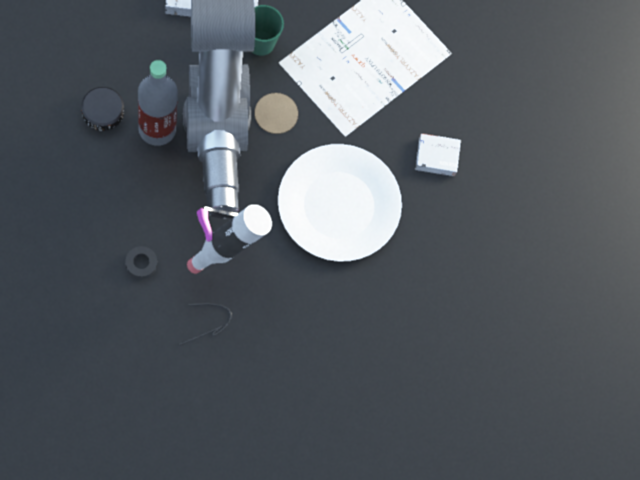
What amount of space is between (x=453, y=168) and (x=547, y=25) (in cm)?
40.3

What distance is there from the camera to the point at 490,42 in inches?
145.75

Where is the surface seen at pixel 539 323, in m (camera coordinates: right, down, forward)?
(0.438, 0.167, 3.516)

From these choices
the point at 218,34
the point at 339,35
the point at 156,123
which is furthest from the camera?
the point at 339,35

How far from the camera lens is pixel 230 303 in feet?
11.383

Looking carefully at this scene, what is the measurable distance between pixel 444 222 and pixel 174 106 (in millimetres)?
598

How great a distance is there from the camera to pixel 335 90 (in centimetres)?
363.4

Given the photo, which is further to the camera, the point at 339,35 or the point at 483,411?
the point at 339,35

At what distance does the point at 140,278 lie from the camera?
3.465 meters

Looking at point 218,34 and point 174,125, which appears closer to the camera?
point 218,34

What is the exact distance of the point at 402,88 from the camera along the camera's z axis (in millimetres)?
3650

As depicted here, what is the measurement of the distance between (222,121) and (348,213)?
13.73 inches

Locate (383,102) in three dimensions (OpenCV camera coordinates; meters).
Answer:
(0.131, -0.284, 3.636)

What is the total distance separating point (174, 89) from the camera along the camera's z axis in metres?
3.385

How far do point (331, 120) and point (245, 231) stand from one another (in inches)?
18.96

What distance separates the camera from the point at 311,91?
362.8 cm

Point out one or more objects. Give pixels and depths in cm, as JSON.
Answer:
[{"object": "plate", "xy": [339, 202], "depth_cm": 355.3}, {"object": "bottle", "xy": [157, 106], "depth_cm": 337.7}]

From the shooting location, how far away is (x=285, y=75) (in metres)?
3.635
